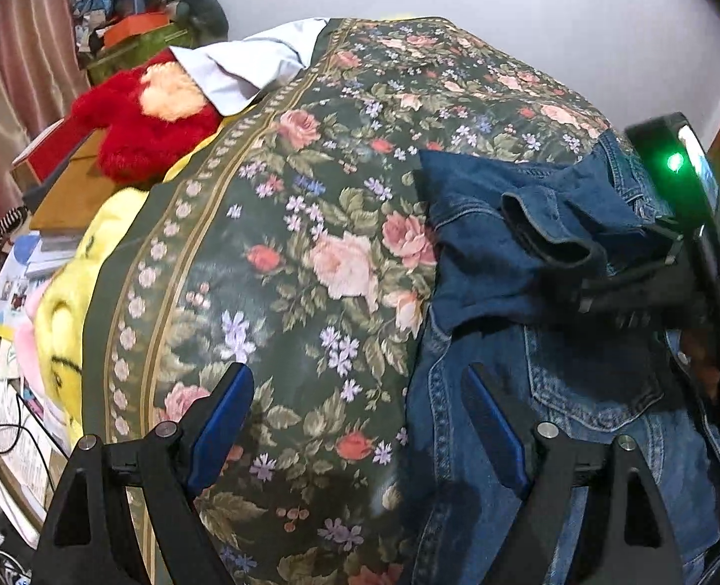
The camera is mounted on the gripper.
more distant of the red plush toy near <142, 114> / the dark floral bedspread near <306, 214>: The red plush toy.
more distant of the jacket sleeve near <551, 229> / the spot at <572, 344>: The jacket sleeve near <551, 229>.
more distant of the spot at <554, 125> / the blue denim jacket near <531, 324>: The spot at <554, 125>.
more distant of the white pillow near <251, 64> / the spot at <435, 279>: The white pillow near <251, 64>.
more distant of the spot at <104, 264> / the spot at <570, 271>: The spot at <570, 271>.
